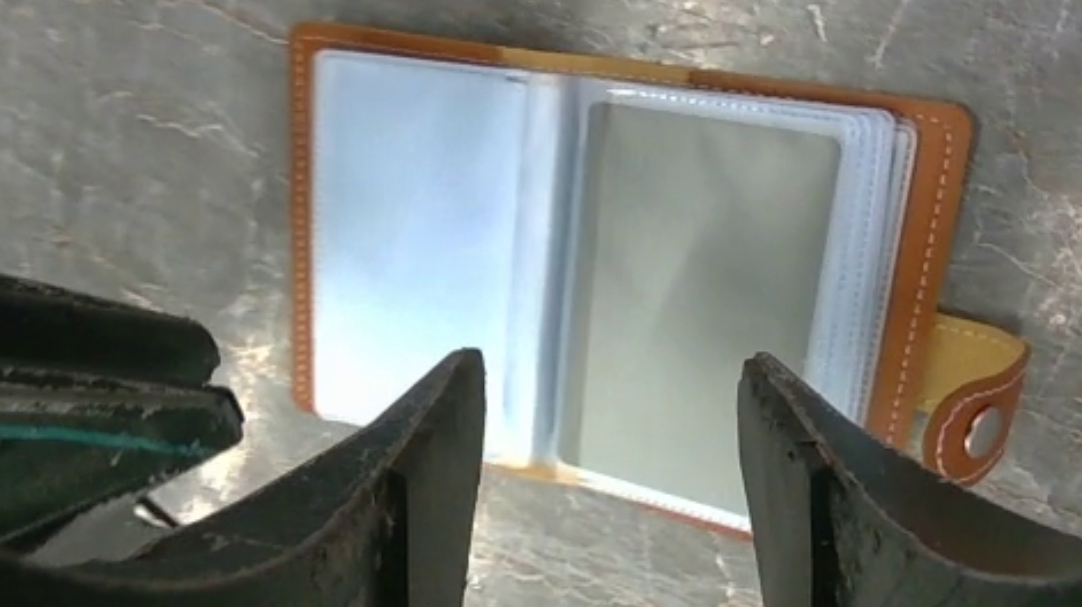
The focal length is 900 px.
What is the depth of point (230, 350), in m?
0.262
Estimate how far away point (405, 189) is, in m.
0.213
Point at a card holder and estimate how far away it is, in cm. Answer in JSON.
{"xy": [612, 224], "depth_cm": 19.8}
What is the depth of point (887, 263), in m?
0.181
